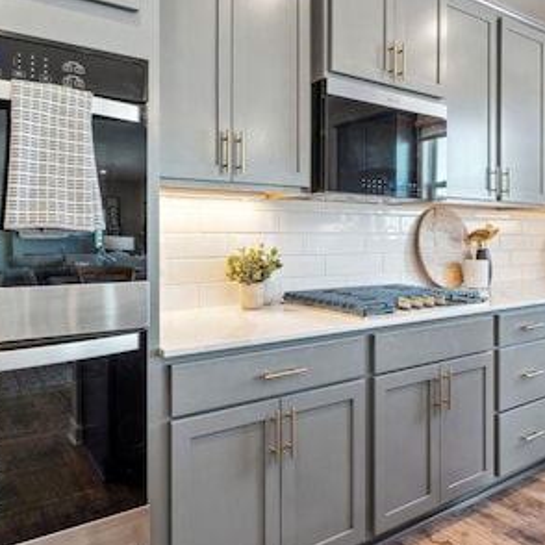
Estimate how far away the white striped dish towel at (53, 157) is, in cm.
114.8
